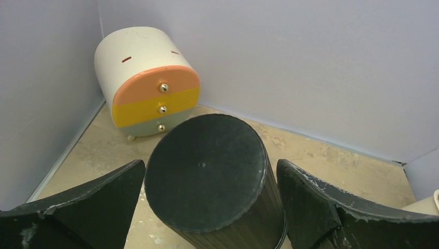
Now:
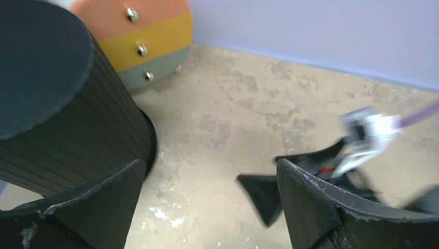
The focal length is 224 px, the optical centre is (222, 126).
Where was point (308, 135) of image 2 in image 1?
hidden
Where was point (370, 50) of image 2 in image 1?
[324, 123]
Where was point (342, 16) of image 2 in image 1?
[304, 99]
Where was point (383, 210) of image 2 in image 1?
on the gripper
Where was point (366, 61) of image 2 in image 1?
[321, 130]
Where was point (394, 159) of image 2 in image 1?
hidden
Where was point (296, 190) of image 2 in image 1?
on the gripper
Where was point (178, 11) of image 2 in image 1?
[192, 86]
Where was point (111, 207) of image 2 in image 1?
on the gripper
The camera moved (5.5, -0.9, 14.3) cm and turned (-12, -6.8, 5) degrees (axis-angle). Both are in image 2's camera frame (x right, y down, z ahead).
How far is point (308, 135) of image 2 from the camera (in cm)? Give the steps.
In image 1: hidden, so can't triangulate
Depth by eye ≈ 53.1 cm
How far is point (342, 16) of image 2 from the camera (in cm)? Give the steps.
In image 1: (304, 99)
Lens distortion: small
With the camera's turn undone = (304, 99) rotated by (12, 6.8, -5) degrees = (336, 37)
Disparity in y = 37 - 16 = 21 px
Pixels from centre = 37 - 126 = -89 px
Depth = (focal length · move down - pixels from centre · move ahead) / disparity = (224 · (-0.9) - (-89) · 14.3) / 21 = (-201.6 - (-1272.7)) / 21 = 1071.1 / 21 = 51.0 cm
